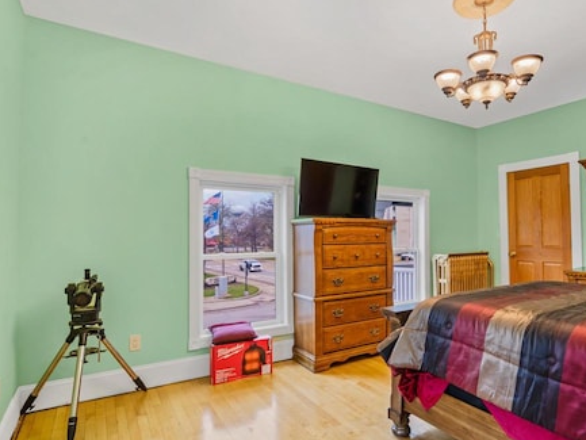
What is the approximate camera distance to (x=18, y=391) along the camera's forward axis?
273cm

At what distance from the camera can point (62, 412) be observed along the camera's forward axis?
2.76m

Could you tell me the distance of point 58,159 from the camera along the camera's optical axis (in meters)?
2.93

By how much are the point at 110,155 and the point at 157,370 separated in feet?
5.63

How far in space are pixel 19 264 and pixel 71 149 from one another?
2.82 feet

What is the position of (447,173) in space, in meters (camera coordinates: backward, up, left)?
(-4.82, 0.62, -2.11)

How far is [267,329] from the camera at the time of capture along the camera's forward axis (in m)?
3.59

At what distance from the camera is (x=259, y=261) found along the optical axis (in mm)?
3744

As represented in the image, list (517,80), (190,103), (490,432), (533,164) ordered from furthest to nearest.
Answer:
1. (533,164)
2. (190,103)
3. (517,80)
4. (490,432)

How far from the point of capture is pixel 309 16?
8.74 feet

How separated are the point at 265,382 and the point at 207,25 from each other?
2793 millimetres

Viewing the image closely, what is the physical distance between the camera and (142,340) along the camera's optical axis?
10.2ft

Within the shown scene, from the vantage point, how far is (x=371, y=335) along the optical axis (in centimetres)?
354

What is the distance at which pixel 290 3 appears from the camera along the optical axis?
8.28 ft

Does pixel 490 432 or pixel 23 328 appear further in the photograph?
pixel 23 328

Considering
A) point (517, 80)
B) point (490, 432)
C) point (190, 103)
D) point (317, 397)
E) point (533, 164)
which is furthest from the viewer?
point (533, 164)

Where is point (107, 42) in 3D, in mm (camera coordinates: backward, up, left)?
(-3096, 1361, 1391)

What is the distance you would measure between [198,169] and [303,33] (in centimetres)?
141

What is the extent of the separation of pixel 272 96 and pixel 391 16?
4.69 feet

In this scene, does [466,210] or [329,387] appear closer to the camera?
[329,387]

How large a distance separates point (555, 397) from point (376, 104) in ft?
11.8

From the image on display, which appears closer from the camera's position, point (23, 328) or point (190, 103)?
point (23, 328)

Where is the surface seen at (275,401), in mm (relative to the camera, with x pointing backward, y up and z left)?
(-2716, -1302, 107)
